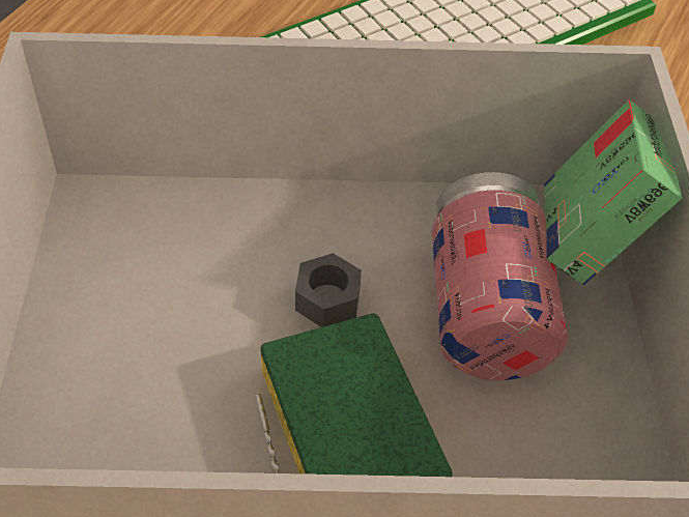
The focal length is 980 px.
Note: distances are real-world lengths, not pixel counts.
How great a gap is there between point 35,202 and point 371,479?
0.329 metres

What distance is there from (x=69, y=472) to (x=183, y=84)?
11.37 inches

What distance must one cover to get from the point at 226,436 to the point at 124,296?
121mm

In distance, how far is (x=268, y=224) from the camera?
0.656m

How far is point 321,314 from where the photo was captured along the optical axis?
0.593m

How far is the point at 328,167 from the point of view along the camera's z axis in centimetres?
67.4

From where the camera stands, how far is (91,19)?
2.608 feet

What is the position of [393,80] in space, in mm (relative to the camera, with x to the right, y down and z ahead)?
(31, -112, 614)

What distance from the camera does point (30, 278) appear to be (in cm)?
62.0

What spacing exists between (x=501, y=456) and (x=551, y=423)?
0.125 feet

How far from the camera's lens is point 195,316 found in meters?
0.606

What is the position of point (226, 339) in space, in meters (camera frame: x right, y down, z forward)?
(-0.072, 0.049, 0.596)

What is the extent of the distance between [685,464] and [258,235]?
296 millimetres

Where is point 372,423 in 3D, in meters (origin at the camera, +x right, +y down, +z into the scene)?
(0.015, 0.090, 0.533)

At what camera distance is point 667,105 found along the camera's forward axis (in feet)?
1.870

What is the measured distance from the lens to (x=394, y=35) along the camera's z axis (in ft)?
2.517

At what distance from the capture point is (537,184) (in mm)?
688
